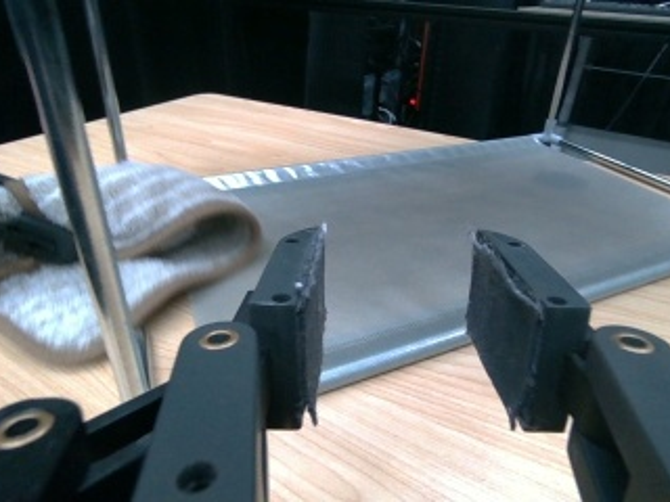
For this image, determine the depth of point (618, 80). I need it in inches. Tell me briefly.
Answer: In camera coordinates, point (618, 80) has a depth of 59.7 in.
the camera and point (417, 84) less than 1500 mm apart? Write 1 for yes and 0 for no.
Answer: 0
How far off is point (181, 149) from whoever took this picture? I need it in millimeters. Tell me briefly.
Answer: The range from the camera to point (181, 149) is 505 mm.
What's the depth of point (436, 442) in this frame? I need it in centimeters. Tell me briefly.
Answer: Point (436, 442) appears at a camera distance of 19.4 cm.
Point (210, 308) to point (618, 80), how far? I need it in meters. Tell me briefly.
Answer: Straight-line distance, point (210, 308) to point (618, 80): 1.751 m.
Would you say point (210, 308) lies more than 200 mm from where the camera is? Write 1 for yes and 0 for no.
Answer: 1
